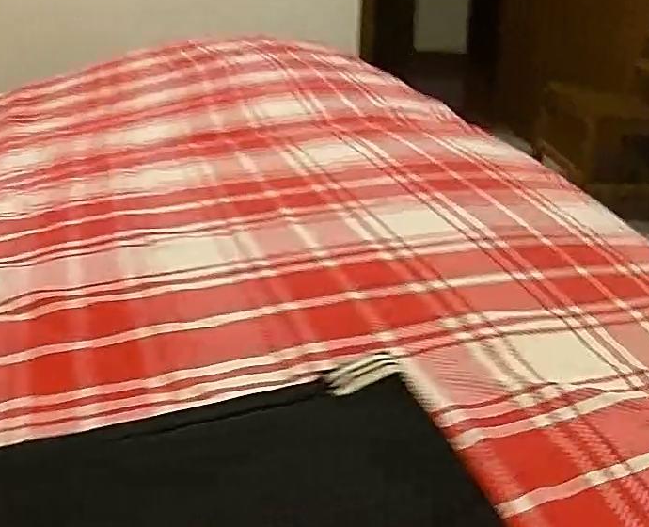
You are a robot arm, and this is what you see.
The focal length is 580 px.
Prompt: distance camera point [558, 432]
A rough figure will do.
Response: About 25 centimetres.

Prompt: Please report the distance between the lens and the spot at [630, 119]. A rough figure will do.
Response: About 165 centimetres.

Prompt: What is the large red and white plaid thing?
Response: It looks like a cloth cover spread over a bed.

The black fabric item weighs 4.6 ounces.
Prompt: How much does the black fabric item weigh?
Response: 4.6 ounces

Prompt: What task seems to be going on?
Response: Probably folding or laying out a garment

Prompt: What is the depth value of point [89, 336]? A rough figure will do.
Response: About 33 centimetres.

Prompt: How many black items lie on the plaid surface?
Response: Just one

